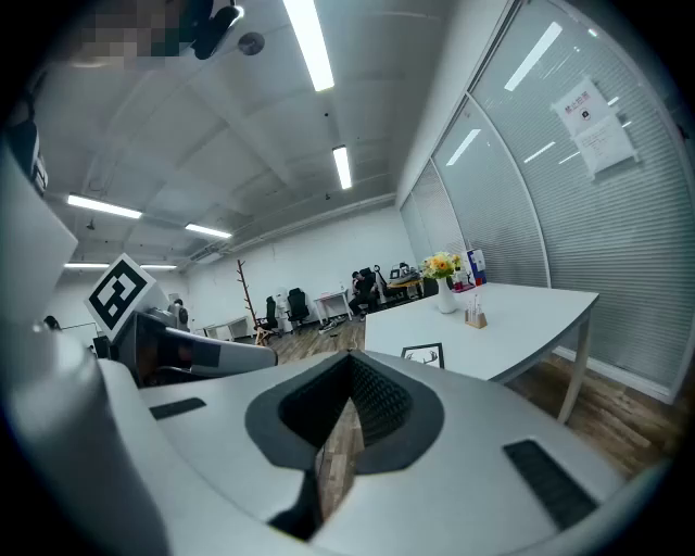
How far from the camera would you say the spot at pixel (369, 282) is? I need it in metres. About 4.037 m.
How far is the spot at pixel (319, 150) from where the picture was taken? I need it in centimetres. Around 290.2 cm.
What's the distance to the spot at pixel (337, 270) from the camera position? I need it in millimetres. Close to 4490 mm.
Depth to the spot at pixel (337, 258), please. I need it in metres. It's roughly 4.523 m from the lens.
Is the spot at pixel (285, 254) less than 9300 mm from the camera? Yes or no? Yes
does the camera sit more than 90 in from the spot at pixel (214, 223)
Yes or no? Yes
